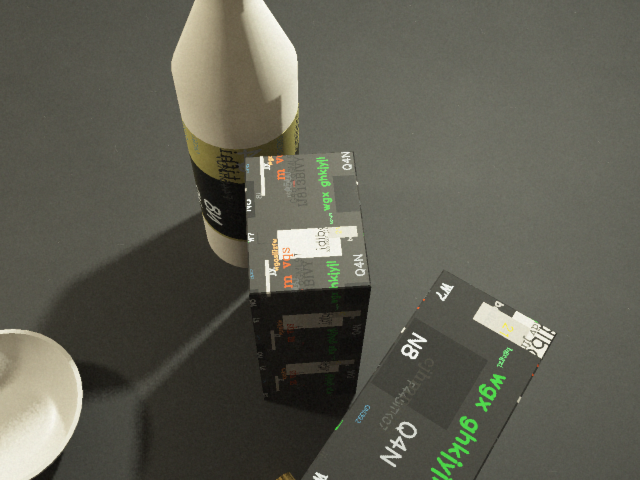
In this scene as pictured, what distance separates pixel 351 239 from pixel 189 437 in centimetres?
20.4

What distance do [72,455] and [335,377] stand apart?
188mm

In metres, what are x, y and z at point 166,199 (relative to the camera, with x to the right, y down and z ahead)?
(-0.127, -0.034, 0.636)

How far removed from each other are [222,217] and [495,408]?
0.904ft

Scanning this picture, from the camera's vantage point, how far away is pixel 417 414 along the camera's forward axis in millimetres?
329

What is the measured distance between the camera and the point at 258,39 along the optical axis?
42.7 cm

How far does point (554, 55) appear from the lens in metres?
0.728

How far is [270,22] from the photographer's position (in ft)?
1.425

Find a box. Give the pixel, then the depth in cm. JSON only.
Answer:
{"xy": [306, 272], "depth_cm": 41.4}

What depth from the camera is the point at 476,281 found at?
599 mm

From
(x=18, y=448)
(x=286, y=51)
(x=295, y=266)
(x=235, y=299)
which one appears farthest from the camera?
(x=235, y=299)

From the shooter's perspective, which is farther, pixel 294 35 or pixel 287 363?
pixel 294 35

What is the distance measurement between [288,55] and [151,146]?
24.9 centimetres

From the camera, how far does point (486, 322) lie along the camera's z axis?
0.352 m

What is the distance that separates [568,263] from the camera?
0.609 metres

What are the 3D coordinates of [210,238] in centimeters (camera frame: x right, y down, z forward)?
(-8.5, -0.1, 59.6)

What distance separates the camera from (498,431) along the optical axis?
0.325 metres

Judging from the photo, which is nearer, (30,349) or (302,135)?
(30,349)
